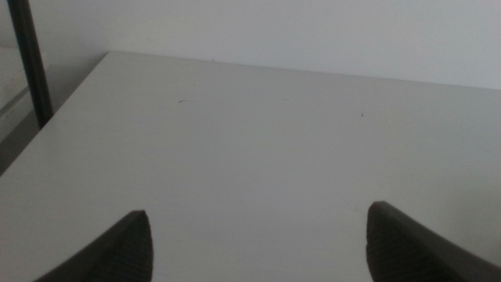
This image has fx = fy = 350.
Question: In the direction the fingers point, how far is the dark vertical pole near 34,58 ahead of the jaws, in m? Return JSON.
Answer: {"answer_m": 0.302}

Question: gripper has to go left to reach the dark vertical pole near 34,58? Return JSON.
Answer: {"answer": true}

